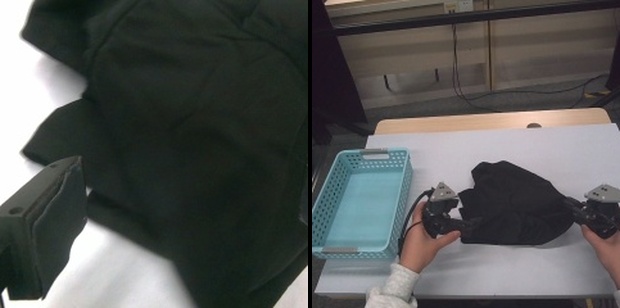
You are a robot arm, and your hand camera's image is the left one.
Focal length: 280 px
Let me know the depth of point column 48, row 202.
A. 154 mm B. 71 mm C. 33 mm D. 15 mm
B. 71 mm
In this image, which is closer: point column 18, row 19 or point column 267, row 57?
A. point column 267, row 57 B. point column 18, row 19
A. point column 267, row 57
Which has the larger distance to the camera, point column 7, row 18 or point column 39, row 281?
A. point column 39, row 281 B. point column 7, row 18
B. point column 7, row 18
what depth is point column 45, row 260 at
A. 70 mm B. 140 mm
A. 70 mm
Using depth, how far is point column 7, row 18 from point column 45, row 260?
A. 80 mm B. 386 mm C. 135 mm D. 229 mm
D. 229 mm
